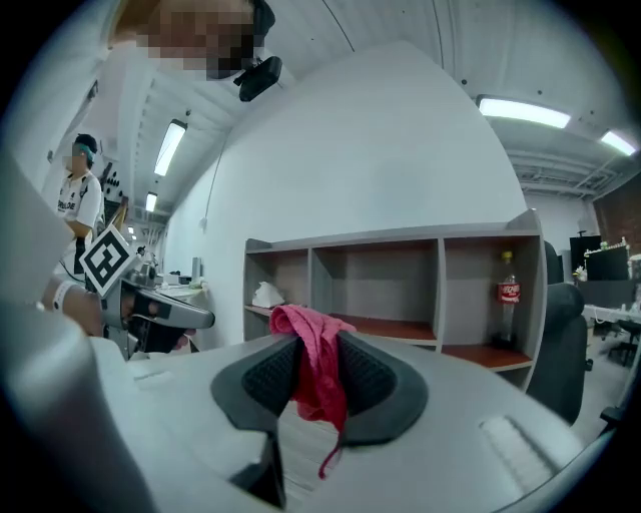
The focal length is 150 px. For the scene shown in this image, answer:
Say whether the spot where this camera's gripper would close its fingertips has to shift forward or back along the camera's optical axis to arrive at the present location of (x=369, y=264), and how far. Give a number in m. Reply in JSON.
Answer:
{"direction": "forward", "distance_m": 0.352}

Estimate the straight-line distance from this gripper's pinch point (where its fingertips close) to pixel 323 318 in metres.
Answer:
0.01

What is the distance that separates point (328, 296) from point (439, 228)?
38.9 centimetres

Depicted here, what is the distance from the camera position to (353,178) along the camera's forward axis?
1.684 ft

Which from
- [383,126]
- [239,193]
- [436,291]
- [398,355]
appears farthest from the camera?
[239,193]

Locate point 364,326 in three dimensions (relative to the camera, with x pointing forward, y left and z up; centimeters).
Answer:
(36.8, -11.2, -18.4)

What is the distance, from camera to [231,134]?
1.30 m

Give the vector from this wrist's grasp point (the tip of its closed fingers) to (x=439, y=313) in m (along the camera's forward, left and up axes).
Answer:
(0.143, -0.244, -0.062)

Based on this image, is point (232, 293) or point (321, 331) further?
point (232, 293)

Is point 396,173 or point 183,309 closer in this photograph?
point 183,309

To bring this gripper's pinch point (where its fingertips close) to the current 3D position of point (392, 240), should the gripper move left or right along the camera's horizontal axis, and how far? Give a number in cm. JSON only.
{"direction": "right", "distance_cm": 16.0}

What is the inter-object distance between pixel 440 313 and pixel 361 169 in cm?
50.7

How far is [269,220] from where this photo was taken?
0.71 metres

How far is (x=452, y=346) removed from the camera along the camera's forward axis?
0.30 m

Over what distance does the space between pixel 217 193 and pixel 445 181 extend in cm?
154.1

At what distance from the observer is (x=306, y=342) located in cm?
9.4

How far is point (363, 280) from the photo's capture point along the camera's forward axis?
1.514ft

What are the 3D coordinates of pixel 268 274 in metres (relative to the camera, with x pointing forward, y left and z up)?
(0.644, 0.231, -0.081)

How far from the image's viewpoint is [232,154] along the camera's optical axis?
1130mm

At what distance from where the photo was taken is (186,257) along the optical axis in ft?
4.68

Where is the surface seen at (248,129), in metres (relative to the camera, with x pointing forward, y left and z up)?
(1.078, 0.666, 1.160)

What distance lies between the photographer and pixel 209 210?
3.849 ft

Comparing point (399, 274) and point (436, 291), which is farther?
point (399, 274)

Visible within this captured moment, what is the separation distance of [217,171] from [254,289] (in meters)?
1.44

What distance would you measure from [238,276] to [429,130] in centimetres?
110.4

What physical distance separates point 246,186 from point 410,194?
0.93 m

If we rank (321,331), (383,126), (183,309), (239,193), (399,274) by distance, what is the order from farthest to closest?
(239,193)
(383,126)
(399,274)
(183,309)
(321,331)
